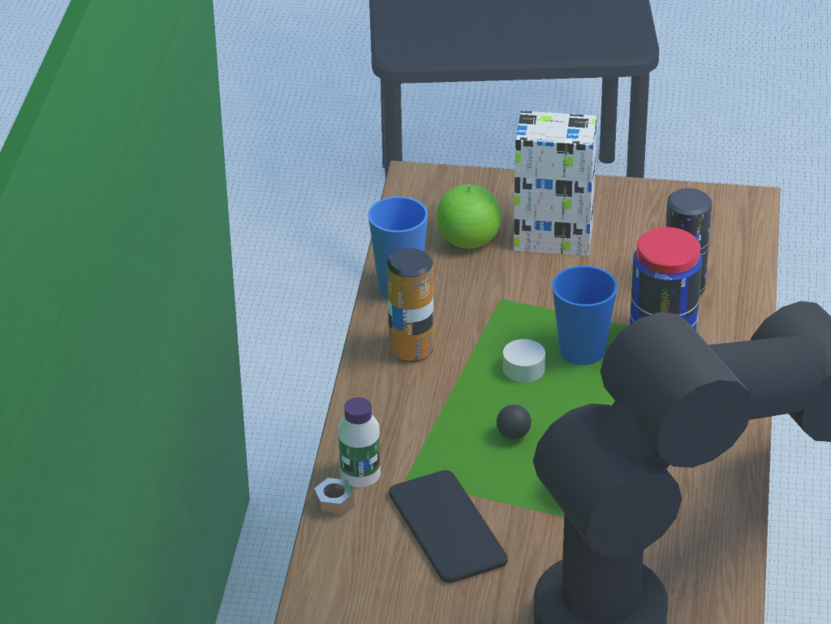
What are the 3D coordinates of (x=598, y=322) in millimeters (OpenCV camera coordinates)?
(211, 13, 2852)

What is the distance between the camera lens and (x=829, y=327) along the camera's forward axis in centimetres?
264.3

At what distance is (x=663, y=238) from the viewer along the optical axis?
2.849 m

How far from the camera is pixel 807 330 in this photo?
2.637 m

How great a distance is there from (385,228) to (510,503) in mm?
436

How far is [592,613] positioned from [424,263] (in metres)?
0.513

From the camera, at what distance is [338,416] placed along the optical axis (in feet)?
9.291

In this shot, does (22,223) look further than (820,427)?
No

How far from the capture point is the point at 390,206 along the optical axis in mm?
2974

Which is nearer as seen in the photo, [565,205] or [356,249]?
[565,205]

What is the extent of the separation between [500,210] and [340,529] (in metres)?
0.551

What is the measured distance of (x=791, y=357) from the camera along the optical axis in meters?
2.545

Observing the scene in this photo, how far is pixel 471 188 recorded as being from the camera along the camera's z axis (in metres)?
3.051

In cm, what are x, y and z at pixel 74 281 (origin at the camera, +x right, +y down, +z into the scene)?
(-35.1, -3.1, 254.1)

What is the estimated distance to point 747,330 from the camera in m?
2.945

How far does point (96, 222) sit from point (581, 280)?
605 millimetres
